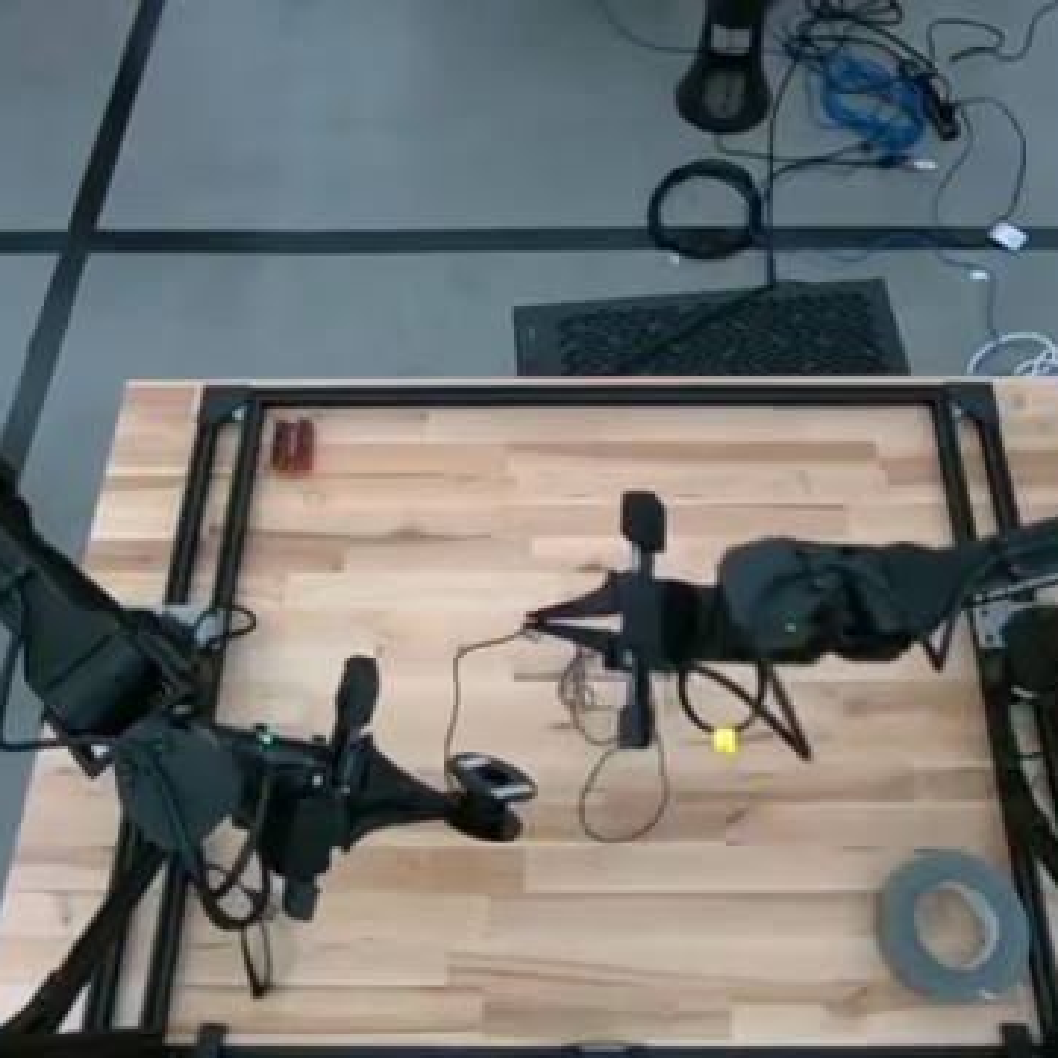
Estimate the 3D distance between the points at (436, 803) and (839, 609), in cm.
31.3
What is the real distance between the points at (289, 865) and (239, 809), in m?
0.07
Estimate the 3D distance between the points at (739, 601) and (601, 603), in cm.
12.9
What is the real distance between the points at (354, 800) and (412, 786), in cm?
4.2
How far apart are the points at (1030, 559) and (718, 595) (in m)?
0.21
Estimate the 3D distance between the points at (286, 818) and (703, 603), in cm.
30.5
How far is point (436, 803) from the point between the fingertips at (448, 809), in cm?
1.5
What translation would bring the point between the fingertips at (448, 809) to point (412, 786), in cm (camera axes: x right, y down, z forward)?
-2.4, -2.0, -1.0
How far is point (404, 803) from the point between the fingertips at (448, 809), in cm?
3.7
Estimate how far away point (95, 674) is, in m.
0.59
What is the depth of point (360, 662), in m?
0.64
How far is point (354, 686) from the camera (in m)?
0.61
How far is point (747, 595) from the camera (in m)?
0.58
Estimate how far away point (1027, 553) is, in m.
0.64
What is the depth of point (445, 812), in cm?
67.2
